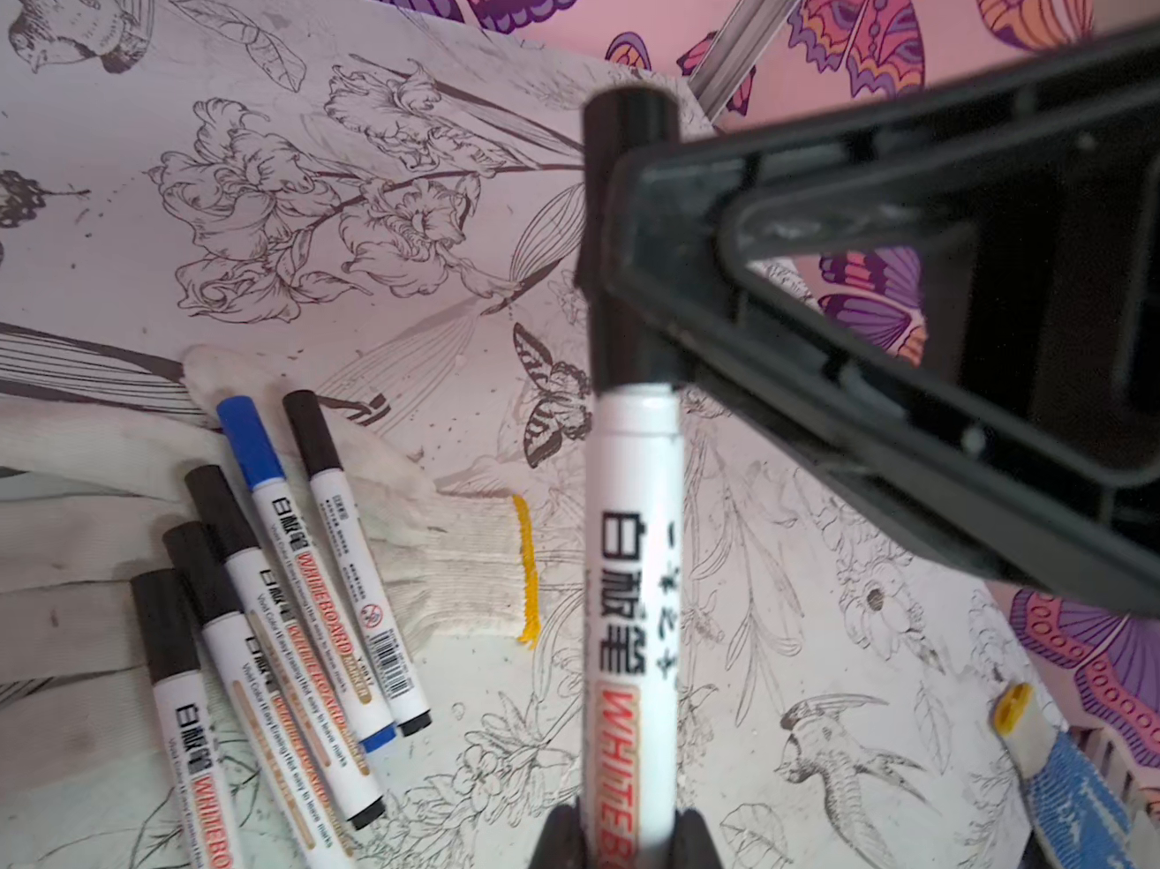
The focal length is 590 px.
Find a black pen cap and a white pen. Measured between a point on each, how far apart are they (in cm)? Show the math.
Black pen cap: at (305, 415), depth ≈ 24.3 cm
White pen: at (370, 603), depth ≈ 23.3 cm
Difference in the image plane ≈ 7.6 cm
Depth difference = 24.3 - 23.3 = 1.0 cm
Total distance = sqrt(difference in the image plane^2 + depth difference^2) = sqrt(7.6^2 + 1.0^2) = 7.7 cm
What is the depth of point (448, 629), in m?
0.261
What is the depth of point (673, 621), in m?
0.079
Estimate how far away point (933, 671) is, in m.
0.459
